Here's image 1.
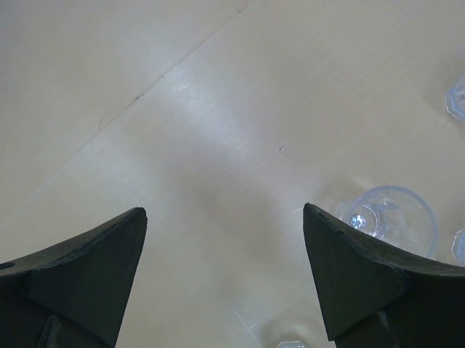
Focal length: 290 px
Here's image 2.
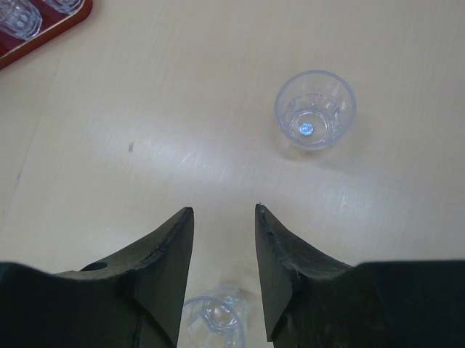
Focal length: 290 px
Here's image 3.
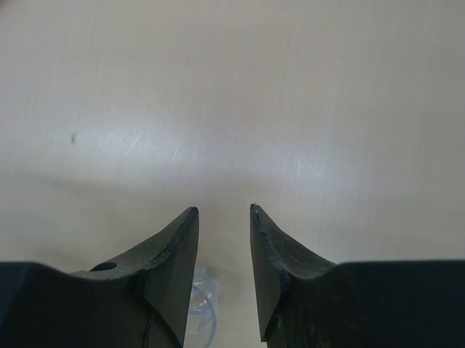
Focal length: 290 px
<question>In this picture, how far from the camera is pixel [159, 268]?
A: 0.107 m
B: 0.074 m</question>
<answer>B</answer>
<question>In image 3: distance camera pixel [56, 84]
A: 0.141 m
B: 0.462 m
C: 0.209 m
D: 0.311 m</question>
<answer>D</answer>
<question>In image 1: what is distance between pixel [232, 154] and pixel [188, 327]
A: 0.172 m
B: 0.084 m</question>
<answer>A</answer>
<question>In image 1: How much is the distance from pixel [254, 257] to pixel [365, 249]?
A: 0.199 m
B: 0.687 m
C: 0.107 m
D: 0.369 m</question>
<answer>A</answer>
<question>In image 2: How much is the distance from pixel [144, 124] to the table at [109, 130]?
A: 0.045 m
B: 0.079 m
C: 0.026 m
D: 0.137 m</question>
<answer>A</answer>
